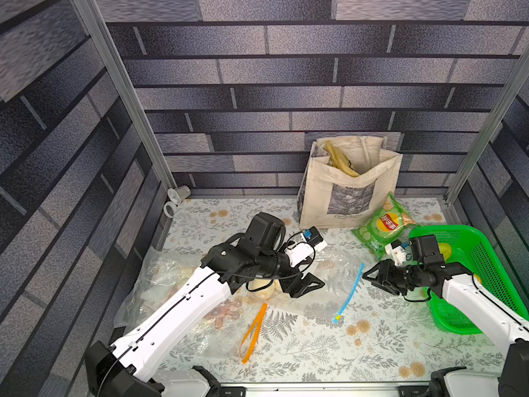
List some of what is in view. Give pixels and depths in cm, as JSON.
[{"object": "beige canvas tote bag", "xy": [329, 199], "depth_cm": 101.0}, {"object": "yellow snack packet in tote", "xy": [339, 159], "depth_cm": 96.7}]
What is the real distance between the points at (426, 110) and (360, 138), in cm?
23.5
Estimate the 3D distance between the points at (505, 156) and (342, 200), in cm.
55.2
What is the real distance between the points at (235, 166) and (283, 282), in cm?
67.4
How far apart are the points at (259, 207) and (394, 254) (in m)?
0.604
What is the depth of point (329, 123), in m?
1.022
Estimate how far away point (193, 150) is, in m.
1.093
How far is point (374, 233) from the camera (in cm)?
102.2
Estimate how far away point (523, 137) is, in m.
0.870
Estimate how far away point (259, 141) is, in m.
1.071
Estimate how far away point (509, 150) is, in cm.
92.6
